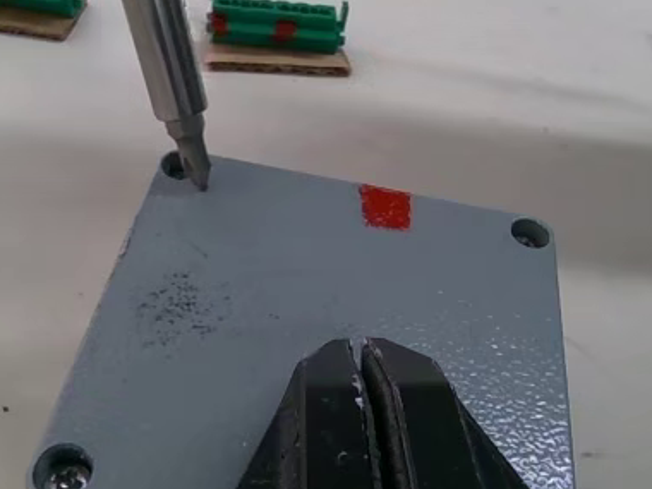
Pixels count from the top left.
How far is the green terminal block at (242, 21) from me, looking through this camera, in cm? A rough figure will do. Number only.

23

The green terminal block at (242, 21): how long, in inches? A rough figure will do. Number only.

2

